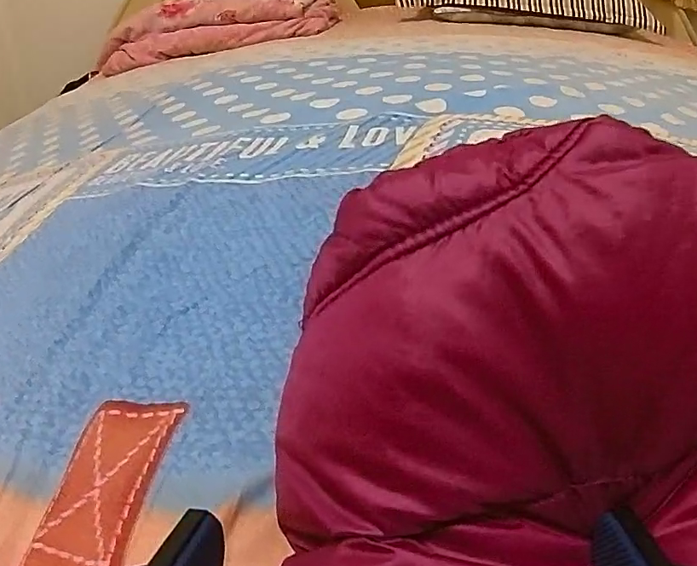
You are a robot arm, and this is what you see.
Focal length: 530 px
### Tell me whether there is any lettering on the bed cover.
Yes, there is white lettering printed on the bed cover.

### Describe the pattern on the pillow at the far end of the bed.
The pillow has dark and light stripes.

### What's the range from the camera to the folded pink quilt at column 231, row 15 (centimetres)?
I'd estimate 108.9 centimetres.

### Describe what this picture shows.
A puffy magenta quilted item, which looks like part of a jacket, sits on a bed with a blue and orange printed cover, with a folded pink quilt and a striped pillow at the far end.

